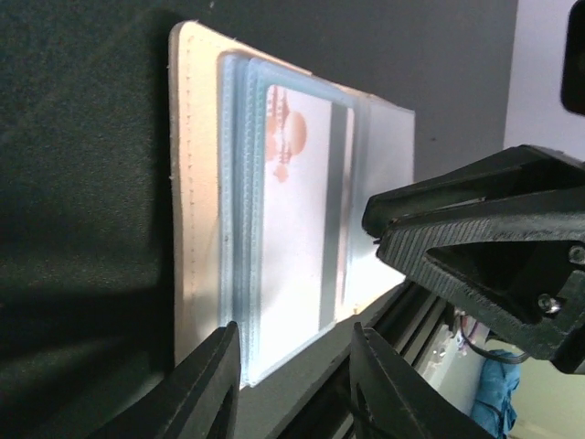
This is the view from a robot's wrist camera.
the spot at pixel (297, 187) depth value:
0.113 m
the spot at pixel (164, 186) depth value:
0.088 m
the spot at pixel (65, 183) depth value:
0.070 m
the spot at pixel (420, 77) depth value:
0.227 m
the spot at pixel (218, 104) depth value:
0.092 m
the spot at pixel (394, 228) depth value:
0.122 m
